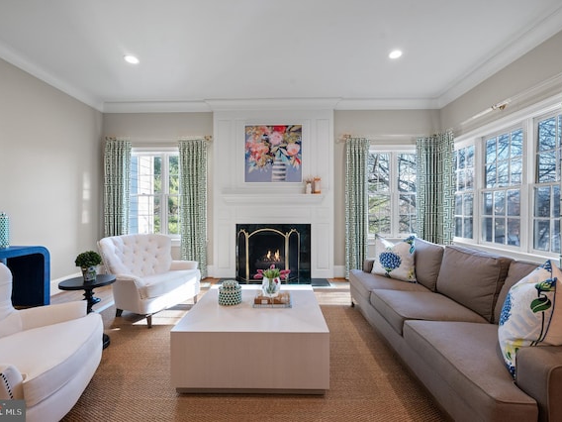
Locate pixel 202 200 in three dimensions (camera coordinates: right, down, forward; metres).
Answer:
(-1.33, -0.18, 4.72)

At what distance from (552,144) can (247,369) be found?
3.62 meters

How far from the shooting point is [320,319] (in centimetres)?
204

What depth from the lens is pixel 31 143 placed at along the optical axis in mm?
3517

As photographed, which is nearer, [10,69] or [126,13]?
[126,13]

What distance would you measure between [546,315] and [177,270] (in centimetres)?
332

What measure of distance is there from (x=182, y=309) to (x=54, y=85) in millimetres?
3564

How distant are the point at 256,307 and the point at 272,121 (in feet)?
10.9

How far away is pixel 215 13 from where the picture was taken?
2.59 m

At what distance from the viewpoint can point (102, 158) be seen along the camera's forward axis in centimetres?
484

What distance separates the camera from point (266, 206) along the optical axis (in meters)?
4.67

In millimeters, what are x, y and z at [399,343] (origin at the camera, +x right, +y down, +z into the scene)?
(856, 959, 2066)

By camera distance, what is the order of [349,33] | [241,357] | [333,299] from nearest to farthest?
1. [241,357]
2. [349,33]
3. [333,299]

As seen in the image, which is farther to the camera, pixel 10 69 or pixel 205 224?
pixel 205 224

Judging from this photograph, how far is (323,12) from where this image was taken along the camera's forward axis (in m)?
2.60

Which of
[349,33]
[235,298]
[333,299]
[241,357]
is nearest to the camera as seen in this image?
[241,357]

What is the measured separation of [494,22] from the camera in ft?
9.20

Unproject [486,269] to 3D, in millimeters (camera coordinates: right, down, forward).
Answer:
(1527, 439, 2138)

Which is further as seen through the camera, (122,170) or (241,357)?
(122,170)

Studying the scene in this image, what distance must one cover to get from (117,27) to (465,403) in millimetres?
3943

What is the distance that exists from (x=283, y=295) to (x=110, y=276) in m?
1.64

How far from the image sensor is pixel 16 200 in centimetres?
332

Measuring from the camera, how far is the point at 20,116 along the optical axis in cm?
336
